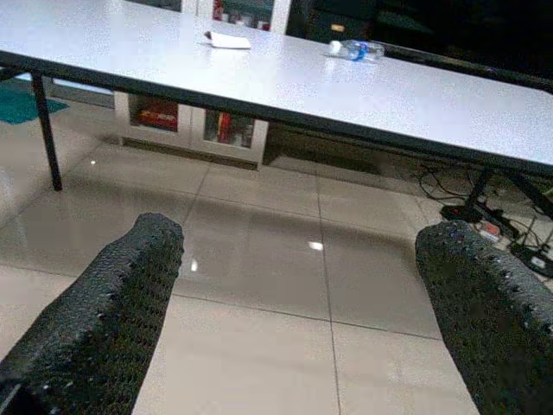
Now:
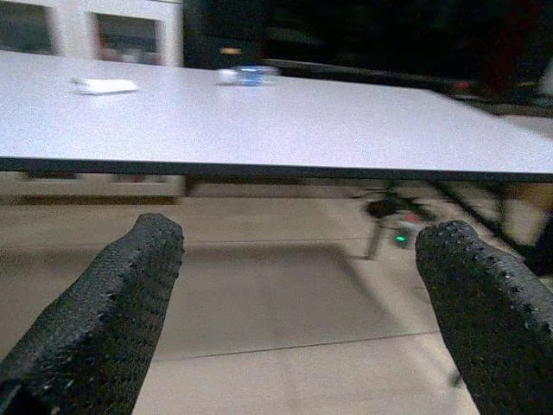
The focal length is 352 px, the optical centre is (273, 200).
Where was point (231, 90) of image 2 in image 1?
[332, 61]
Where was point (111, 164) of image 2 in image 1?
[230, 104]
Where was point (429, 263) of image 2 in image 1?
on the gripper
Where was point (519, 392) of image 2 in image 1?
on the gripper
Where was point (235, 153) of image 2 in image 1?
[339, 114]
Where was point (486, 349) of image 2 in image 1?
on the gripper
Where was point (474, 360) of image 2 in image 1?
on the gripper
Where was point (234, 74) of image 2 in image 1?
[342, 47]
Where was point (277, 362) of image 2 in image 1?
[327, 333]
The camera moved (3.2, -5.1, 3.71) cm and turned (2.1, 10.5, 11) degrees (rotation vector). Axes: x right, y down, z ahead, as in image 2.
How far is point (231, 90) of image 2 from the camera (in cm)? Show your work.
In image 1: (332, 61)
Lens distortion: small
With the camera's turn undone = (332, 61) rotated by (-2.1, -10.5, -11) degrees = (241, 74)
Shift in y = 74 - 90 = -16 px
Pixels from centre = 74 - 200 = -126 px
Depth = (focal length * move down - pixels from centre * move ahead) / shift = (352 * (-5.1) - (-126) * 3.71) / (-16) = (-1795.2 - (-467.46)) / (-16) = -1327.74 / (-16) = 83.0 cm
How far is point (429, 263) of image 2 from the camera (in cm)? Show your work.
In image 1: it moves with the camera, so can't triangulate
Depth ~ 9.3 cm
